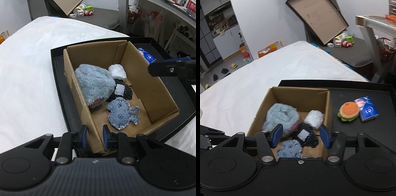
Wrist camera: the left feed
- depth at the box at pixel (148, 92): 9 inches
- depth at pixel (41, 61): 12 inches
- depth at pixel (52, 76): 11 inches
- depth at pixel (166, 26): 21 inches
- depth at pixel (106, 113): 10 inches
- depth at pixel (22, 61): 12 inches
